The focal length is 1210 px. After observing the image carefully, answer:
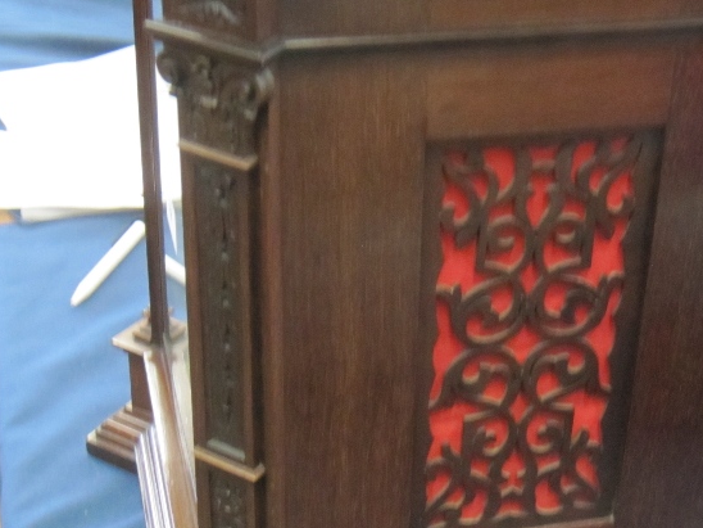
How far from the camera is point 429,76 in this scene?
0.59 metres

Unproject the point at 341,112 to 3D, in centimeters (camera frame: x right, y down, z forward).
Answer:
(0, -7, 58)

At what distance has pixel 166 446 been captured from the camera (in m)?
0.92

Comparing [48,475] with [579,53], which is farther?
[48,475]

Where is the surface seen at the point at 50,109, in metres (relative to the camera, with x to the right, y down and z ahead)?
(-0.37, -0.19, 1.53)

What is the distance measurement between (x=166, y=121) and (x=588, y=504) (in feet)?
2.85

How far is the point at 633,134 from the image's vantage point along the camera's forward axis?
25.0 inches

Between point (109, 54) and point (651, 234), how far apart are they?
3.74 ft

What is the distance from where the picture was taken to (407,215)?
0.62 meters

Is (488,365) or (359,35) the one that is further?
(488,365)

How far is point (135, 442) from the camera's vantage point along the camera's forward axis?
102 cm

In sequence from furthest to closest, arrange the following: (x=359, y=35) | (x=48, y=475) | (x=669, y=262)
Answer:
1. (x=48, y=475)
2. (x=669, y=262)
3. (x=359, y=35)

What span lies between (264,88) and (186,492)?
408 mm

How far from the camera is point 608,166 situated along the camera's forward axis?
64cm

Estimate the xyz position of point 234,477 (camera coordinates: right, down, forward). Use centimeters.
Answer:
(-7, 12, 67)

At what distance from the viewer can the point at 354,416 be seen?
2.17 ft

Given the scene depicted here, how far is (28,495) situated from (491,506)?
1.49 feet

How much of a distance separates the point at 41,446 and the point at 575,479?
0.52 metres

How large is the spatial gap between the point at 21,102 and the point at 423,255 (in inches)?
40.9

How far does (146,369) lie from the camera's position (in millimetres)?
999

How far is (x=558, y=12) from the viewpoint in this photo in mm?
588

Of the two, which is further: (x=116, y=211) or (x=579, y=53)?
(x=116, y=211)

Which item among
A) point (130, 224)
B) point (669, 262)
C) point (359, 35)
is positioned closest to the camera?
point (359, 35)
